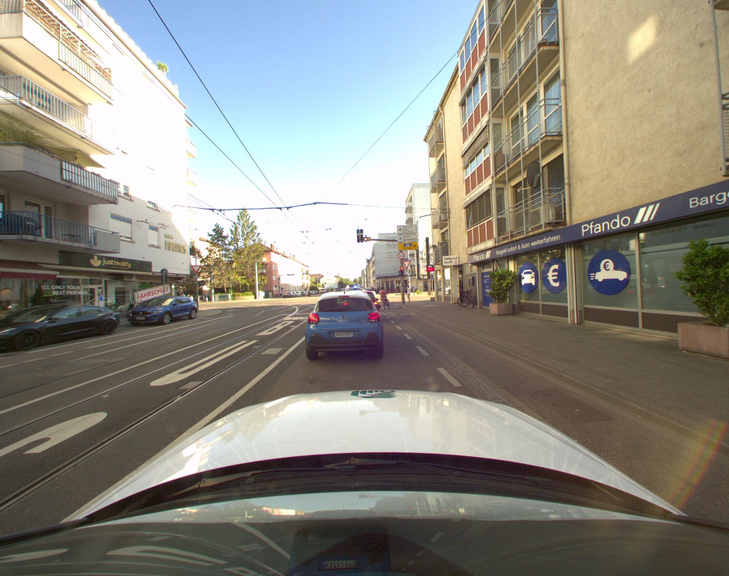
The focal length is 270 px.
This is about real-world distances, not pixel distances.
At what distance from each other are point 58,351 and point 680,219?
659 inches

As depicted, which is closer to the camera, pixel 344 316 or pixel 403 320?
pixel 344 316

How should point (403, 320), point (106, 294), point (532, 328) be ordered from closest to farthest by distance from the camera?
point (532, 328), point (403, 320), point (106, 294)

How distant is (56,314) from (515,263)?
62.0 ft

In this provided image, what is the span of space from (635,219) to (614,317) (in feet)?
8.52

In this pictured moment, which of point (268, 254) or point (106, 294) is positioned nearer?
point (106, 294)

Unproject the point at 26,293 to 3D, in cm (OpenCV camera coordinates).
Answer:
(-1620, 31, 1289)

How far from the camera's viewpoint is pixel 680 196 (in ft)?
16.7

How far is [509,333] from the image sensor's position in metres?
7.64

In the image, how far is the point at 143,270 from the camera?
744 inches

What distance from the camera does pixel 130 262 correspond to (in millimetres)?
18023

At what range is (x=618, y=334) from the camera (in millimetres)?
6479

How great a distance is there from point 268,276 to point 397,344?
67855mm

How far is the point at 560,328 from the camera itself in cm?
764

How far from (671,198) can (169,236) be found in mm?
27397

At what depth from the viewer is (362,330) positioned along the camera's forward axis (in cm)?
568

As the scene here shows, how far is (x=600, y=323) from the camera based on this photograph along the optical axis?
24.8ft

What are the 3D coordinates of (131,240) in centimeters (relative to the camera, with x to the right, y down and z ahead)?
(-1588, -300, 1818)

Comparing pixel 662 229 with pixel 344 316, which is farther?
pixel 662 229

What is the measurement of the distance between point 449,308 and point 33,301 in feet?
66.8

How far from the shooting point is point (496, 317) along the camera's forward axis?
1060 cm

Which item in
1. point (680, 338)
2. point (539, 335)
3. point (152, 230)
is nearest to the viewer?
point (680, 338)

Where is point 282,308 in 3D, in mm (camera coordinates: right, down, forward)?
(-7275, 1864, 22820)
